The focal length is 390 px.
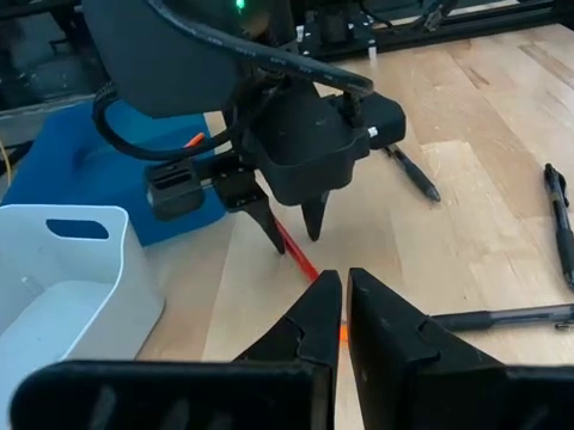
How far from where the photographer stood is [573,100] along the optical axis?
0.408 meters

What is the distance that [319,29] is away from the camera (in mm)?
640

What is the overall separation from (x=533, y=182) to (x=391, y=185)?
0.121 meters

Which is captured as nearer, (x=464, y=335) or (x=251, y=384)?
(x=251, y=384)

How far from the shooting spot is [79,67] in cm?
326.9

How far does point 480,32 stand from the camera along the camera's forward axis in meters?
0.607

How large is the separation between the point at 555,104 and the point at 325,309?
464 mm

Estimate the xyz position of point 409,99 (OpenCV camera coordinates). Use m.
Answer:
(0.157, -0.147, 0.487)

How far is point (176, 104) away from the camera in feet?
0.539

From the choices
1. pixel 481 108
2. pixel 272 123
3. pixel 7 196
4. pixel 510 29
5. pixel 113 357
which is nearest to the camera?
pixel 272 123

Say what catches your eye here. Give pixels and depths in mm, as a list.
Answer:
- red pencil [295,253]: 311 mm
- blue bin [102,169]: 502 mm

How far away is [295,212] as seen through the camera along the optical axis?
35.7 cm

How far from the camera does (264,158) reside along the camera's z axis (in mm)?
219

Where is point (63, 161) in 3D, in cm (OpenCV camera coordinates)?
(-27.0, -6.4, 48.3)

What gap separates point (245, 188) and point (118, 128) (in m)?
0.346

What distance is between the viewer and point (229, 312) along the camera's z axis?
0.284 m

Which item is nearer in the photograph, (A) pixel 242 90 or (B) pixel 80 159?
(A) pixel 242 90

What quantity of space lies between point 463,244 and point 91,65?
367.7 centimetres
